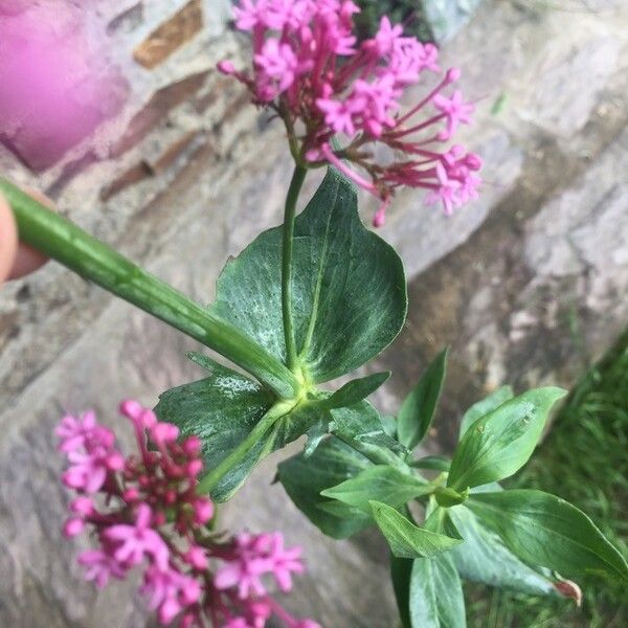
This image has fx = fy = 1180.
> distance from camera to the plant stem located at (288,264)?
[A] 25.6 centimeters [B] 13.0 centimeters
A
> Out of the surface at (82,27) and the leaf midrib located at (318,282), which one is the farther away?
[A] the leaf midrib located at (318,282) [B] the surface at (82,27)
B
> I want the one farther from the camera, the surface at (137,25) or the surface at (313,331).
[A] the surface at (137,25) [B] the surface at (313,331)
A
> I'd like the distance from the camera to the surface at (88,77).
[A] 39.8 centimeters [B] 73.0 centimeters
A
